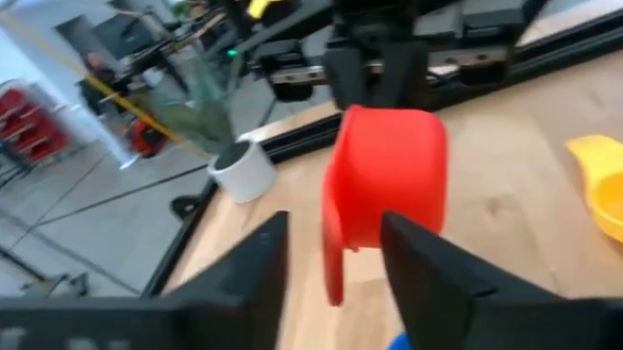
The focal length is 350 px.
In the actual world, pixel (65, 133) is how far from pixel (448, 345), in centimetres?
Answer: Roughly 582.2 centimetres in a straight line.
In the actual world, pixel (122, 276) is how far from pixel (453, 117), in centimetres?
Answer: Roughly 256.8 centimetres in a straight line.
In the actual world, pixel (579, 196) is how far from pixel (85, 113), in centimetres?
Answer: Roughly 486.0 centimetres in a straight line.
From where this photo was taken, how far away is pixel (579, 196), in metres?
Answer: 0.320 metres from the camera.
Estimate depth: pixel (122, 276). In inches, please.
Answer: I'd say 94.3 inches.
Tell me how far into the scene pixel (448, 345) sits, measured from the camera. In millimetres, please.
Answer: Somewhere near 68 millimetres.
